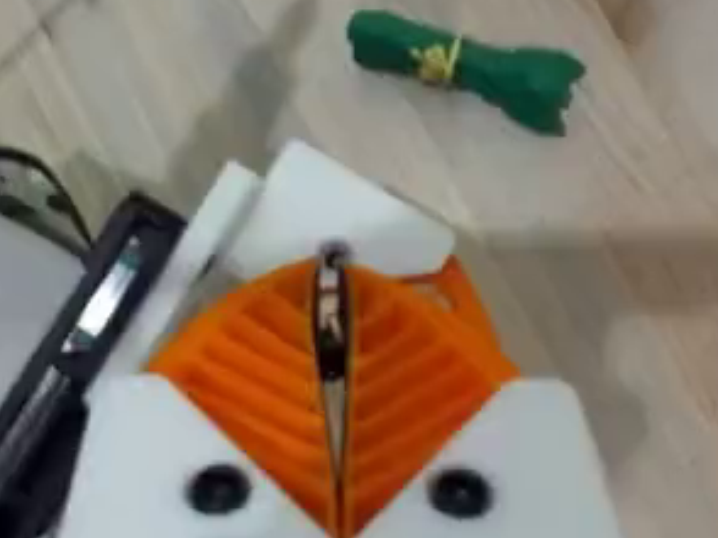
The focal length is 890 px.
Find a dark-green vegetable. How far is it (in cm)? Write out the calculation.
Position in the image: (465, 64)
Endpoints: (348, 23), (573, 98)
Size in pixels = sqrt((573 - 348)**2 + (98 - 23)**2) = 237 px
Real size ~ 9.9 cm
Depth = focal length * real size / size in pixels = 890 * 9.9 / 237 = 37.2 cm
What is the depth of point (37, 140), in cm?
43.7
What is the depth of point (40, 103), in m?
0.437
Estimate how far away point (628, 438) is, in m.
0.388
